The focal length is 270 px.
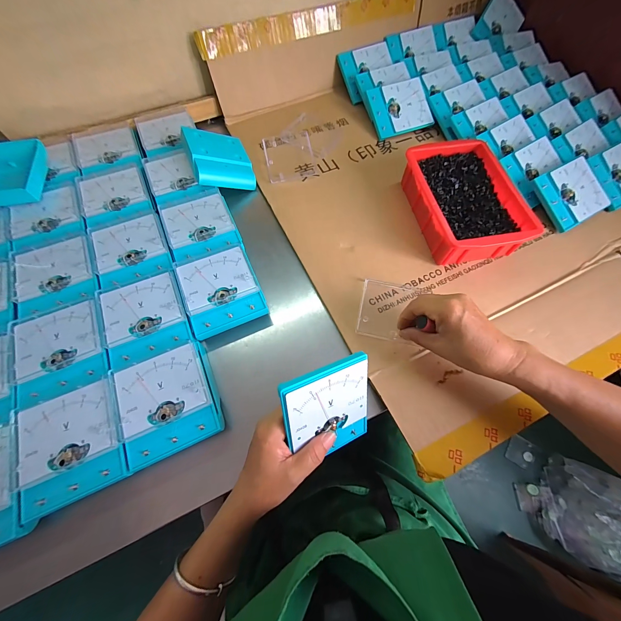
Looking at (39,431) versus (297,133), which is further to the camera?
(297,133)

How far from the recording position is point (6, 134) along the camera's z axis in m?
0.493

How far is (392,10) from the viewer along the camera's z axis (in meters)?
0.537

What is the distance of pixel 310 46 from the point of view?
0.523 metres

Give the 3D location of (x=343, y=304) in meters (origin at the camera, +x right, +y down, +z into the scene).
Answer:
(0.048, -0.008, 0.384)

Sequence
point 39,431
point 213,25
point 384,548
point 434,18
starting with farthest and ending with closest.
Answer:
1. point 434,18
2. point 213,25
3. point 39,431
4. point 384,548

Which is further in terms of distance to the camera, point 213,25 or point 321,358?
point 213,25

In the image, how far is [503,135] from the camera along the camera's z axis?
471mm

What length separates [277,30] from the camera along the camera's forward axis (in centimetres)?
49.0

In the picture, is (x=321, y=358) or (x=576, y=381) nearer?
(x=576, y=381)

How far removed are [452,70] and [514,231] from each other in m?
0.401

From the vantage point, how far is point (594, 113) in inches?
19.51

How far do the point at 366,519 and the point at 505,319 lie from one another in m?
0.325

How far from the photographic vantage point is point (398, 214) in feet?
1.468

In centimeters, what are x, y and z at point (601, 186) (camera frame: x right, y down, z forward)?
(48.6, -20.7, 44.3)

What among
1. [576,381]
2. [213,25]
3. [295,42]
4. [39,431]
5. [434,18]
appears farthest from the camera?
[434,18]

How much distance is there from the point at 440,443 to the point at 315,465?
148mm

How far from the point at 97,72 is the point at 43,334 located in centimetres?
45.8

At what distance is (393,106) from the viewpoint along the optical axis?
1.684ft

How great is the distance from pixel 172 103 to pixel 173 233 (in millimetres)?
321

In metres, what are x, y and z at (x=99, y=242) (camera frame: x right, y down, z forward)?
(-0.308, -0.099, 0.394)

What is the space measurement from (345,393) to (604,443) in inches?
9.32

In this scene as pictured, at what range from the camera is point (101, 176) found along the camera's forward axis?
44.8cm
